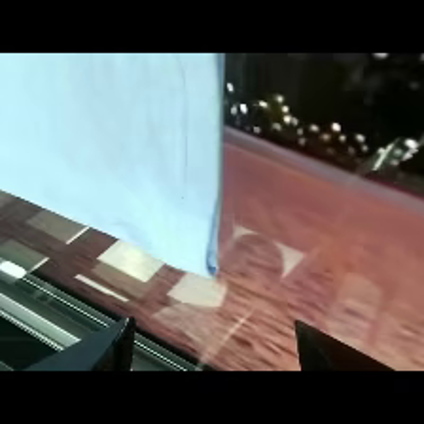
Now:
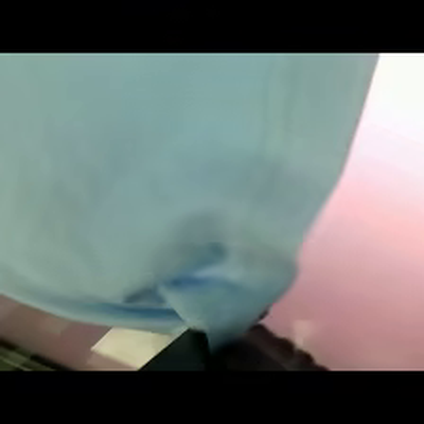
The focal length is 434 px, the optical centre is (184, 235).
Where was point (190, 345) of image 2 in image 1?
on the gripper
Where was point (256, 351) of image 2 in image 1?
on the gripper
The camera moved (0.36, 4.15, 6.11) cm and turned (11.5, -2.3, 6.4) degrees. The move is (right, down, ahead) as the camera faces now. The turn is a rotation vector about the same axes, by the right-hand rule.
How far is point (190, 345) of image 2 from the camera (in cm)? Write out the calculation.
Match in image 1: it moves with the camera, so can't triangulate
Depth by eye ≈ 15.6 cm
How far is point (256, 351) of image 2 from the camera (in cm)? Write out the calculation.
Match in image 1: it moves with the camera, so can't triangulate
Depth by eye ≈ 14.9 cm
